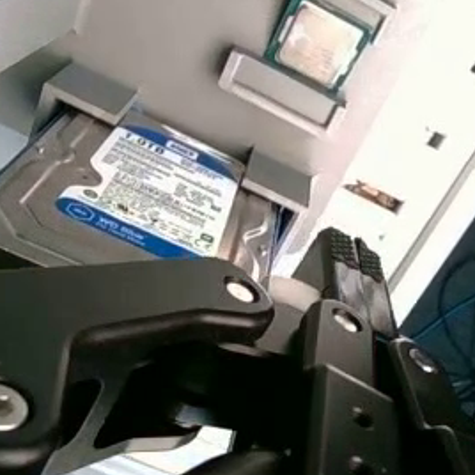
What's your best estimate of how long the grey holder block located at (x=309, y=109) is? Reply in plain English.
I make the grey holder block located at (x=309, y=109) about 0.057 m.

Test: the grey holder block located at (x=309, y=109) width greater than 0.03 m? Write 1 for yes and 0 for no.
0

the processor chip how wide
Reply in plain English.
Roughly 0.036 m.

